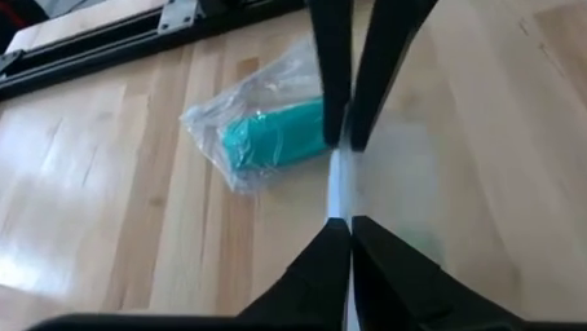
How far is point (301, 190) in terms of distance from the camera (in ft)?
1.136

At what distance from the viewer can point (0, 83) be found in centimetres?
59.0

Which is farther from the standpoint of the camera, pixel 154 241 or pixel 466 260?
pixel 154 241

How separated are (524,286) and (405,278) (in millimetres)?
226

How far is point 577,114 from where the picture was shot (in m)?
0.304

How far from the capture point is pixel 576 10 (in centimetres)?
35.8

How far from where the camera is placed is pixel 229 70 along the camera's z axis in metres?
0.470

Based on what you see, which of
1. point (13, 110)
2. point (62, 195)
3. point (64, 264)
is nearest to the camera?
point (64, 264)

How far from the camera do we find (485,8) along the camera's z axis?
0.397m

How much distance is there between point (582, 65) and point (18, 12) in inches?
103.32

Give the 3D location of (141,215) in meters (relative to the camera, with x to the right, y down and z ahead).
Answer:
(-0.139, 0.046, 0.388)

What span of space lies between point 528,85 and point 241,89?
10.49 inches

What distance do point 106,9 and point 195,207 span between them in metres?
0.420

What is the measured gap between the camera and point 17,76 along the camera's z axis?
1.921ft

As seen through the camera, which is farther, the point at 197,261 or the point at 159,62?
the point at 159,62

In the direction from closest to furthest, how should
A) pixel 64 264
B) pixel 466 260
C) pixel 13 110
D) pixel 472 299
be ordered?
pixel 472 299
pixel 466 260
pixel 64 264
pixel 13 110

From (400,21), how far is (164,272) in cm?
29.8

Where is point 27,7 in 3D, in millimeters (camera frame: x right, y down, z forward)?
(-1435, -856, 2279)

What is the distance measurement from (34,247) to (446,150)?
39.2 centimetres

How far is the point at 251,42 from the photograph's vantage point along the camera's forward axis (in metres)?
0.487

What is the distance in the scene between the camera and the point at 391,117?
1.180 feet

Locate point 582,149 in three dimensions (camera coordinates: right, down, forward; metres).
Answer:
(0.204, -0.011, 0.287)

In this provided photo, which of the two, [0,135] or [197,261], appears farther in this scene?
[0,135]
